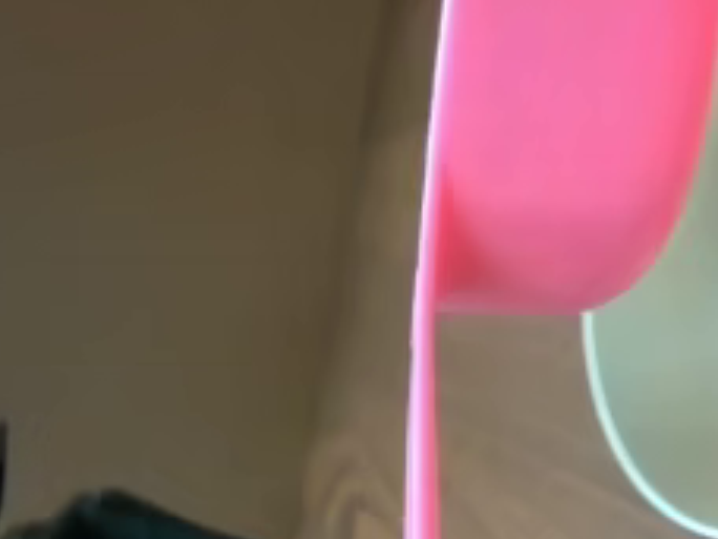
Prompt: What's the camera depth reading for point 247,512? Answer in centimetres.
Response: About 107.6 cm

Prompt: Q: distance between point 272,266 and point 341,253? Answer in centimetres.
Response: About 7.1 cm

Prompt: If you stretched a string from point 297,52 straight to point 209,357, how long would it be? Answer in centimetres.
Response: About 31.2 cm

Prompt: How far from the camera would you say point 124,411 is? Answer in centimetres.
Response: About 103.5 cm

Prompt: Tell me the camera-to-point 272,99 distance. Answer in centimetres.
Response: About 102.0 cm

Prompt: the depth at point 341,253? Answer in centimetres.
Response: About 105.0 cm

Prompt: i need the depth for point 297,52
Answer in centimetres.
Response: About 101.8 cm

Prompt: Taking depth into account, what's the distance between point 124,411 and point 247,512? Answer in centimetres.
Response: About 16.8 cm

